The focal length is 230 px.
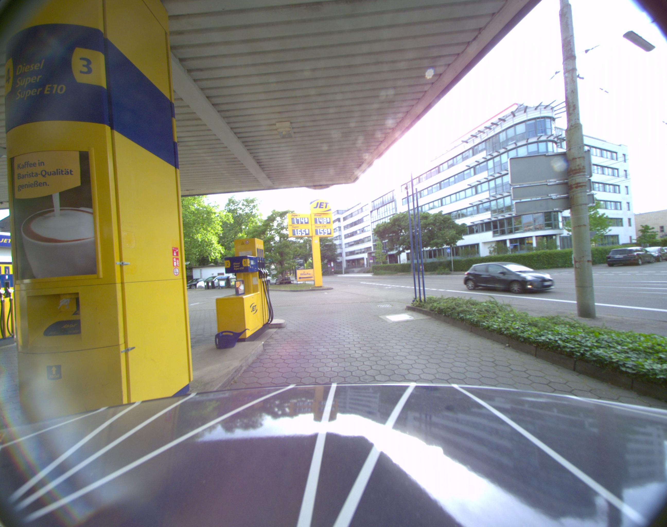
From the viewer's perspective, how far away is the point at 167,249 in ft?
8.47

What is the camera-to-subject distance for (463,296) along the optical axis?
12.2 m

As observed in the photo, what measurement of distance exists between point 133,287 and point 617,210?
68841mm

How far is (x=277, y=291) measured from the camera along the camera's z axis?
2050 centimetres

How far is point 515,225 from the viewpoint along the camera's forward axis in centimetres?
3256

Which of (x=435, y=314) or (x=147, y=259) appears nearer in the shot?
(x=147, y=259)

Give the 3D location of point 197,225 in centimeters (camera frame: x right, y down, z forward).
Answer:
(-2346, -697, 3993)

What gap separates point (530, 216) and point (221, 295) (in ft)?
67.7

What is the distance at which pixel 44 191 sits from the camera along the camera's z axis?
5.74 ft

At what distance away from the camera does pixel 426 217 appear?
31.4m

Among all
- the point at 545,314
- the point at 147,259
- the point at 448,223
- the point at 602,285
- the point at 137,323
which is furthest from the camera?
the point at 448,223

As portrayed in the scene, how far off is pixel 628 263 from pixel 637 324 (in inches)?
951

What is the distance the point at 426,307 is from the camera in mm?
7765

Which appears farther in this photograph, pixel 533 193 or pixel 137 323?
pixel 533 193

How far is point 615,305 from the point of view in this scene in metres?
7.90

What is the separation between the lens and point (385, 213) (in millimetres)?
59385

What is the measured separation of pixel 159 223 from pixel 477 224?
4315 cm

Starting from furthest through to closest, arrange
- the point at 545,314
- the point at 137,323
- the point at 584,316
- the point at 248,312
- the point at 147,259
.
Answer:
the point at 545,314
the point at 584,316
the point at 248,312
the point at 147,259
the point at 137,323

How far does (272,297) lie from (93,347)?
15.4m

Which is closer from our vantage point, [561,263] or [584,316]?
[584,316]

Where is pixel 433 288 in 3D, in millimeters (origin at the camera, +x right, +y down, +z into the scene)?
(6953, 1545, 16459)

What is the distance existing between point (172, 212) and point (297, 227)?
58.6 ft

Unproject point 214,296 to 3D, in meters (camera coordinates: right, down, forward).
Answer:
(-9.85, 2.53, 19.28)
